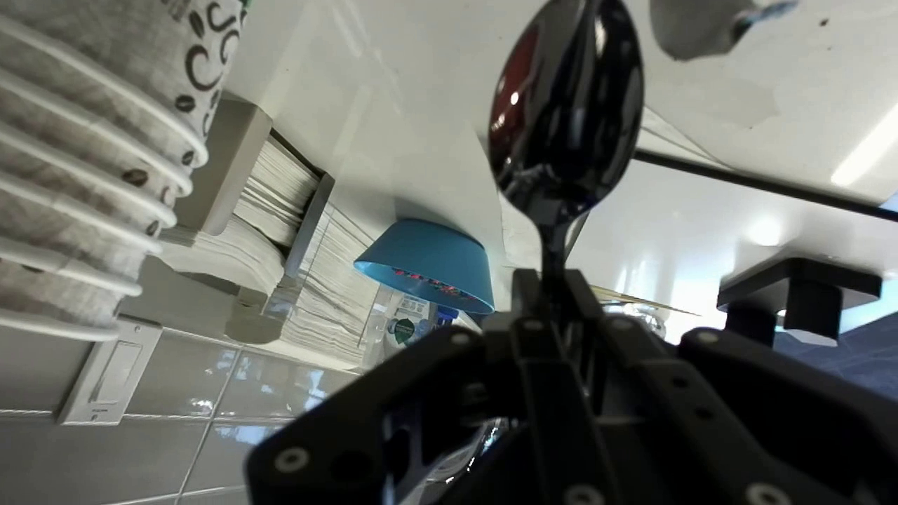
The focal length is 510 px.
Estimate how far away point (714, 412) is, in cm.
9.0
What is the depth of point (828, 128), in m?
0.231
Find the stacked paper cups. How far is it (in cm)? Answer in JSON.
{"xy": [76, 189], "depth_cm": 13.4}
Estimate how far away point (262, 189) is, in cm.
46.1
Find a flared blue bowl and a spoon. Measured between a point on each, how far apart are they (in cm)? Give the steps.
Flared blue bowl: at (438, 253), depth ≈ 53.7 cm
Spoon: at (567, 105), depth ≈ 13.9 cm
Difference in the image plane ≈ 6.1 cm
Depth difference = 53.7 - 13.9 = 39.8 cm
Total distance = √(difference in the image plane² + depth difference²) = √(6.1² + 39.8²) = 40.3 cm
